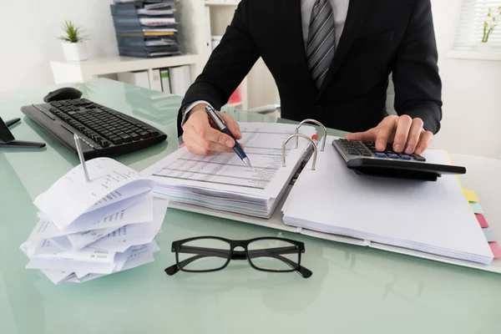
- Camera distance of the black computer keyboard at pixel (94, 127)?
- 747 millimeters
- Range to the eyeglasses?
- 444 millimeters
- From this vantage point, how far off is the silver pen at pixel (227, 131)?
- 653 millimeters
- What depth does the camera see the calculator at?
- 507 millimeters
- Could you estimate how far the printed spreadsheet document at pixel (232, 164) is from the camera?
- 591 millimeters
